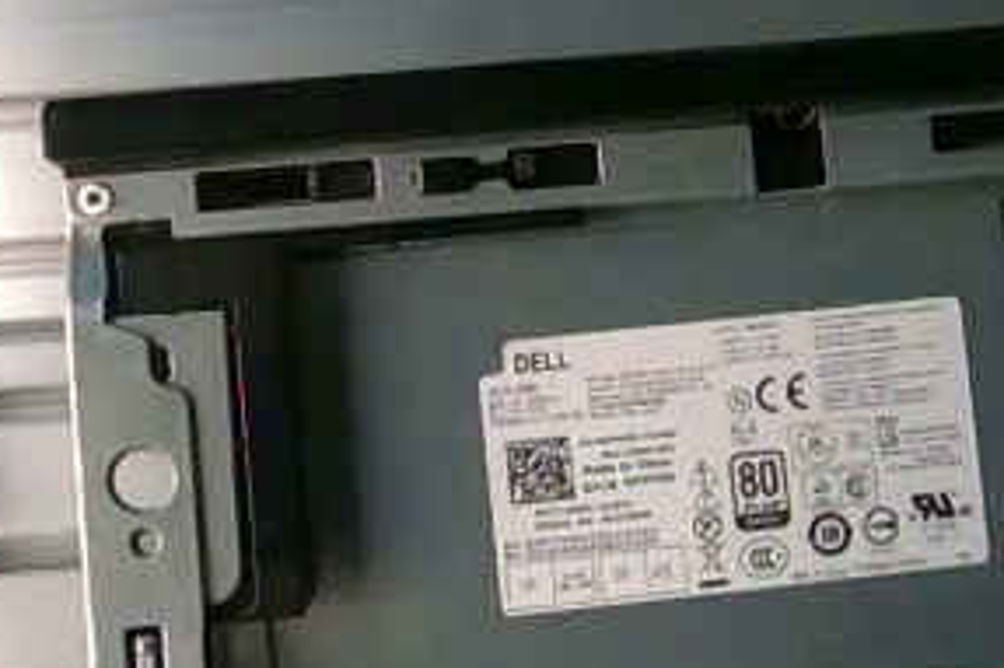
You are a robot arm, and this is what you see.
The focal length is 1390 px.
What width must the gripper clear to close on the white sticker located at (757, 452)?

Approx. 1.6 in

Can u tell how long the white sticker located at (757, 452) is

Approx. 3.0 in

